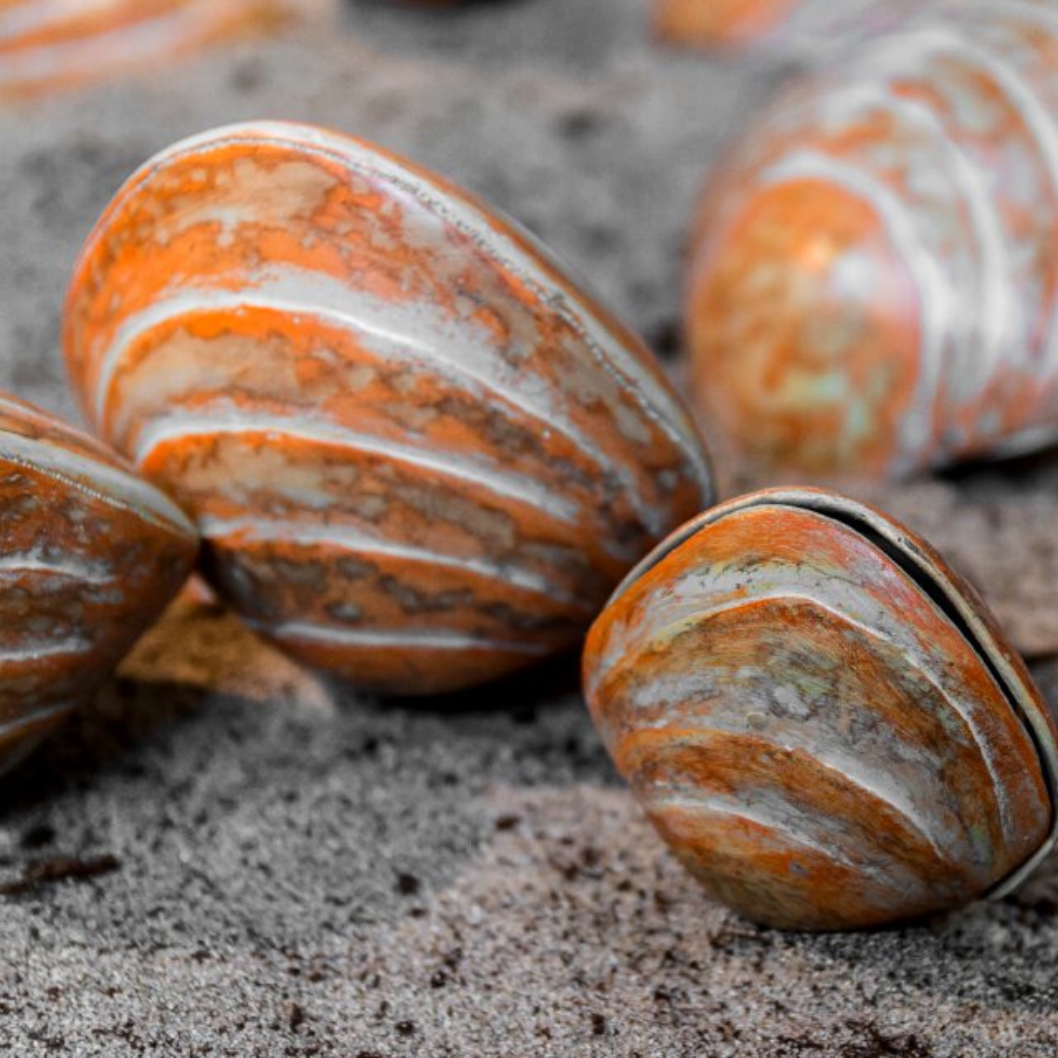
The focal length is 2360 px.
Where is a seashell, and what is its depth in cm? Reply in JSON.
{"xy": [376, 405], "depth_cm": 20.2}
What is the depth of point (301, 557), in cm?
20.8
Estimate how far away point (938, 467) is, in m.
0.264
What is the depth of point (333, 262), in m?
0.201
